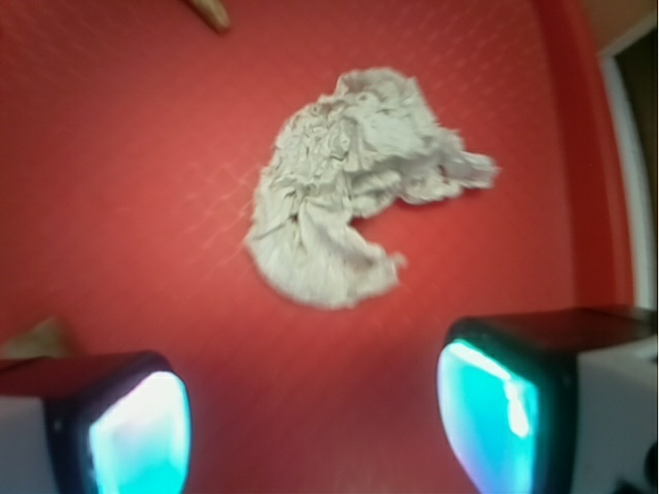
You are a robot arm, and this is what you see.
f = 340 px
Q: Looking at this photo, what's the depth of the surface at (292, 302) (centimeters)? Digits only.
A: 13
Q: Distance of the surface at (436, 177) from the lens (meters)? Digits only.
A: 0.13
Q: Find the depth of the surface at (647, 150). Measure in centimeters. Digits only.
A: 16
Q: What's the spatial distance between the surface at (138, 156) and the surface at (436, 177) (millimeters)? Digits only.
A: 114
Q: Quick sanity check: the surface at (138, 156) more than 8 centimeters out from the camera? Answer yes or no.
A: Yes
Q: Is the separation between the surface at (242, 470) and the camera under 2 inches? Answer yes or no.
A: No
